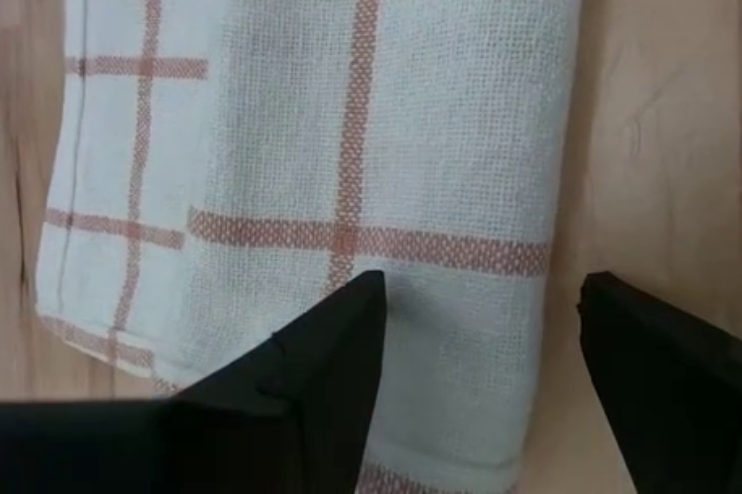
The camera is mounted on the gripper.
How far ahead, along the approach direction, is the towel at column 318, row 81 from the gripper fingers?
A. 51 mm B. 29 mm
B.
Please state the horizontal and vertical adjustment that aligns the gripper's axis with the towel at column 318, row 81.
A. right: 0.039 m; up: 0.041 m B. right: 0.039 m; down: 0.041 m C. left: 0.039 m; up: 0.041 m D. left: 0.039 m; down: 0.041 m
C.
